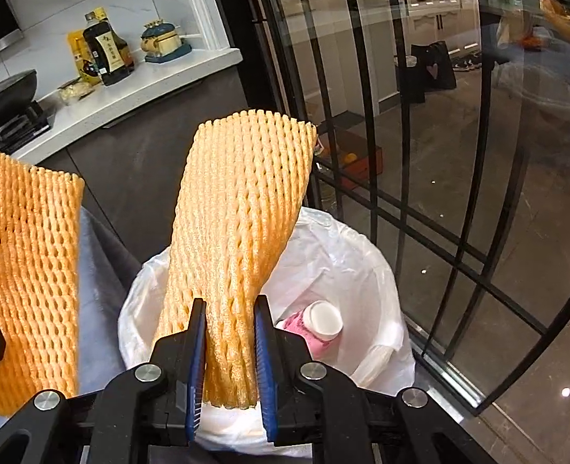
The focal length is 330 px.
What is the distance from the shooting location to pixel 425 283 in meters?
0.750

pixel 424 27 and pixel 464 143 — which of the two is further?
pixel 464 143

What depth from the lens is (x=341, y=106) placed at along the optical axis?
0.691 metres

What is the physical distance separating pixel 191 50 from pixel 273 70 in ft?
0.979

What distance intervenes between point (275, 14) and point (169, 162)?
0.484 metres

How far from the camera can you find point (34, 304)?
116 mm

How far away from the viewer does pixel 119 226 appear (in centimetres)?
85.6

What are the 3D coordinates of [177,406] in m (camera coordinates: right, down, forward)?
(-0.024, 0.041, 0.067)

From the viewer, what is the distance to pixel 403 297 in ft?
2.836

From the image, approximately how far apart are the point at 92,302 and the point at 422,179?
1.931 ft

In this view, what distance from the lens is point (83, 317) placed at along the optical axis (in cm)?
29.6

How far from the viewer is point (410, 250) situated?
0.747 meters

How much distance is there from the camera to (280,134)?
0.152m

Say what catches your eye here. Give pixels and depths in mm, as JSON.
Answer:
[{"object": "pink cup", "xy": [317, 323], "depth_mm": 396}]

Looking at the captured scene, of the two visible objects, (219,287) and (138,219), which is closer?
(219,287)

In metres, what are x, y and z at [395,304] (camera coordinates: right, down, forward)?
(0.094, 0.060, 0.265)

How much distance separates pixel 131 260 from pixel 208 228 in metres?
0.509

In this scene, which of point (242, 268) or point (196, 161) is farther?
point (196, 161)
